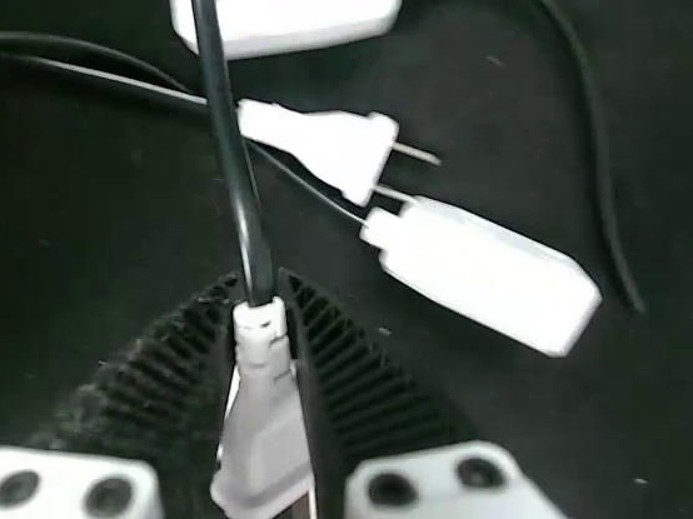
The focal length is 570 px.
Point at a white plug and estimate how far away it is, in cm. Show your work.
Position in the image: (477, 268)
Edge pixels: (368, 216), (589, 320)
Apparent size = sqrt((589 - 368)^2 + (320 - 216)^2) = 244 px
Real size ≈ 5.8 cm
Distance from the camera = focal length * real size / apparent size = 570 * 5.8 / 244 = 13.5 cm
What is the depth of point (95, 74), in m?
0.150
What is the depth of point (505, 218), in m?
0.164
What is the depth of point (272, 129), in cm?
14.6
